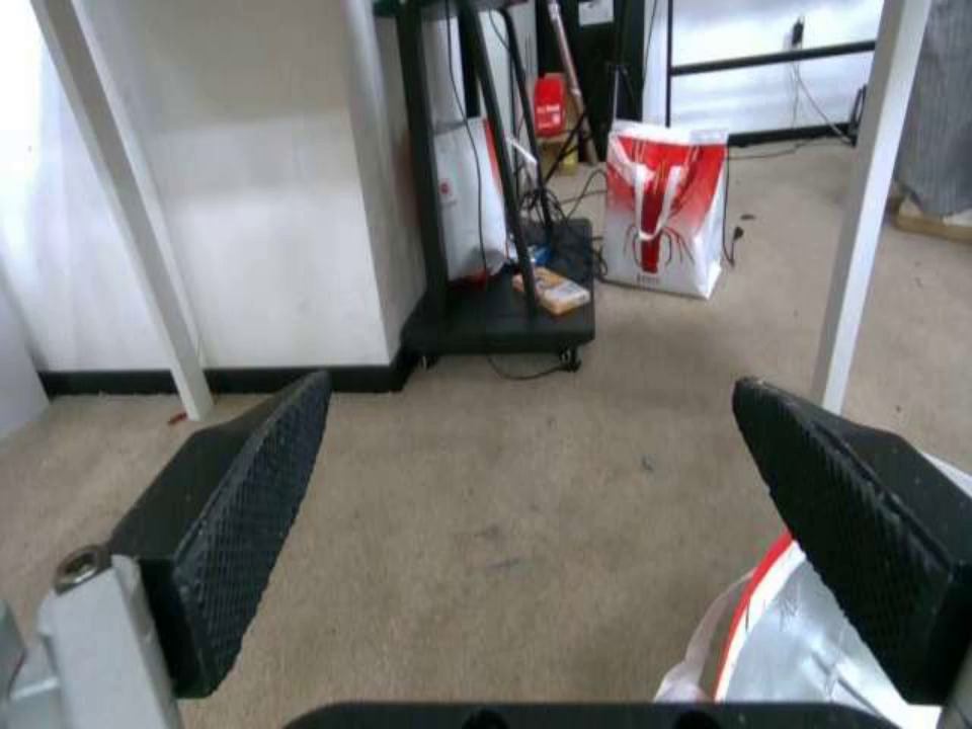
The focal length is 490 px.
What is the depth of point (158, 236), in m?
0.963
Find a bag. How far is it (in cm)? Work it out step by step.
Position in the image: (666, 173)
Endpoints: (606, 207), (722, 212)
Apparent span = sqrt((722 - 606)^2 + (212 - 207)^2) = 116 px
True span ≈ 27.6 cm
Depth = focal length * true span / apparent span = 490 * 27.6 / 116 = 116.6 cm
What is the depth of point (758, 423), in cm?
10.8
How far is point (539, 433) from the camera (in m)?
0.868
